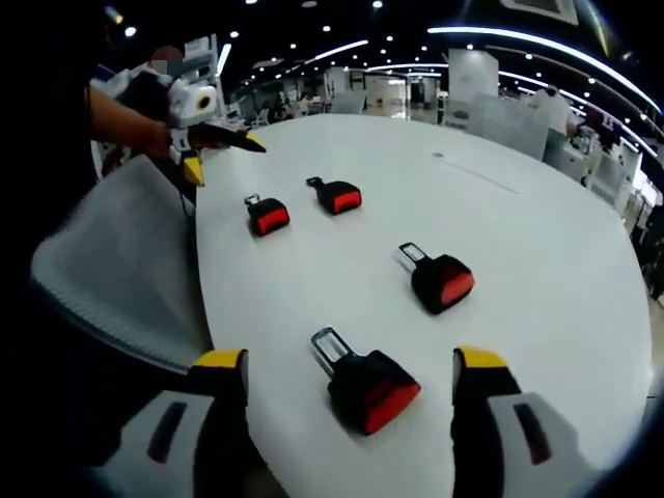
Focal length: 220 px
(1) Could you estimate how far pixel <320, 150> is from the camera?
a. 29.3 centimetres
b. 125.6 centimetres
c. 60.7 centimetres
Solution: c. 60.7 centimetres
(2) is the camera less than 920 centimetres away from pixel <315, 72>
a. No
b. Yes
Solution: b. Yes
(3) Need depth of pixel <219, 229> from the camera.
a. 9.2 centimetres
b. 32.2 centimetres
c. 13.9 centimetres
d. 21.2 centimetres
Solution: b. 32.2 centimetres
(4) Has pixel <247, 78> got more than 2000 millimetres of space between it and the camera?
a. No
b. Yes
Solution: b. Yes
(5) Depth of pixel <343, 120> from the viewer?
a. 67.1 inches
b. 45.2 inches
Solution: b. 45.2 inches
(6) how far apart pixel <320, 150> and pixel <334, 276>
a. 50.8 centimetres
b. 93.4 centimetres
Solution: a. 50.8 centimetres
